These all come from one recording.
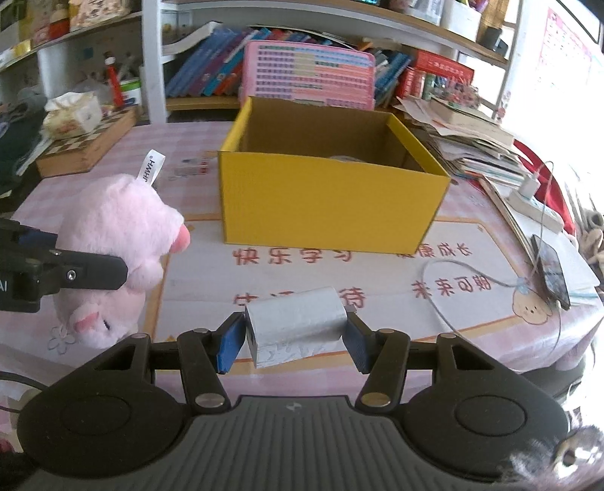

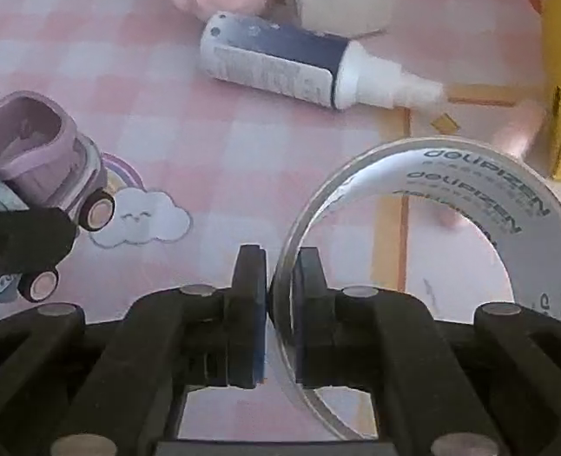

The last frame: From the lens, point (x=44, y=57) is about 0.342 meters away.
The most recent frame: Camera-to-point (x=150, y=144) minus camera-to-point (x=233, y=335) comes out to 0.201 meters.
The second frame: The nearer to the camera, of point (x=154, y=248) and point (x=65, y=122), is point (x=65, y=122).
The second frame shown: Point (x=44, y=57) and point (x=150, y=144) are 0.099 meters apart.
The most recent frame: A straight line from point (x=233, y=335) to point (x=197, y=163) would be 0.202 meters long.
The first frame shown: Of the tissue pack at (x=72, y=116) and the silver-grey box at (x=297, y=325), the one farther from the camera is the tissue pack.
